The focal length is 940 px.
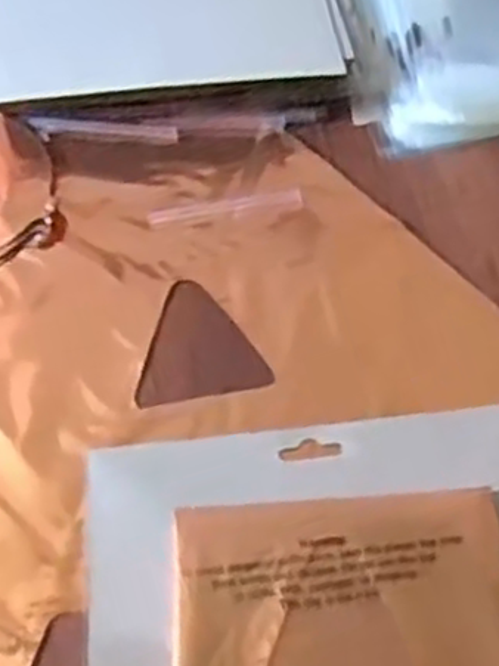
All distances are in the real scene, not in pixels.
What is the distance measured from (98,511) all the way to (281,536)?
7.9cm

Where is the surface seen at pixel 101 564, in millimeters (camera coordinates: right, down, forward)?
(-60, 94, 389)

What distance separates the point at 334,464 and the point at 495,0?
1.024ft

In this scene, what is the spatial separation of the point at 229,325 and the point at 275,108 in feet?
0.500

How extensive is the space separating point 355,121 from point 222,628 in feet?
0.987

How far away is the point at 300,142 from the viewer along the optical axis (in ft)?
1.732

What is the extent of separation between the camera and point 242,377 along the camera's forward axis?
0.443 m

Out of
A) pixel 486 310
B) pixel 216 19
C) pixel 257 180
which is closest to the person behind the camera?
pixel 486 310

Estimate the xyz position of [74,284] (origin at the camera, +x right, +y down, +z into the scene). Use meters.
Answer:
(-0.084, -0.024, 0.475)

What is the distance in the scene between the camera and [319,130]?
0.533 m

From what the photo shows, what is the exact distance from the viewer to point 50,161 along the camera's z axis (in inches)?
20.72

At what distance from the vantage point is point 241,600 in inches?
14.64

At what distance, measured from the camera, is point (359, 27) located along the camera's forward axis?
0.573m

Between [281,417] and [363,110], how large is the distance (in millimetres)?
207

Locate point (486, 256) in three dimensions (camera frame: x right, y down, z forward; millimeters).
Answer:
(123, -40, 479)

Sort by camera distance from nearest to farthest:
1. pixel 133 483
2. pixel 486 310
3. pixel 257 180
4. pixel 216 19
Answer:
pixel 133 483 < pixel 486 310 < pixel 257 180 < pixel 216 19

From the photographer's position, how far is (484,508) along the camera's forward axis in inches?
15.31

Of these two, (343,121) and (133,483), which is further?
(343,121)

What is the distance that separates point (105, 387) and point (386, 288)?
0.471ft

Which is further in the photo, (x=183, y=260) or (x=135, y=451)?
(x=183, y=260)

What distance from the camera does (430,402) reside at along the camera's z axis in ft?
1.401

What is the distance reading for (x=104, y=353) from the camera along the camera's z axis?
0.452m

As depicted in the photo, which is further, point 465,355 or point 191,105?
point 191,105
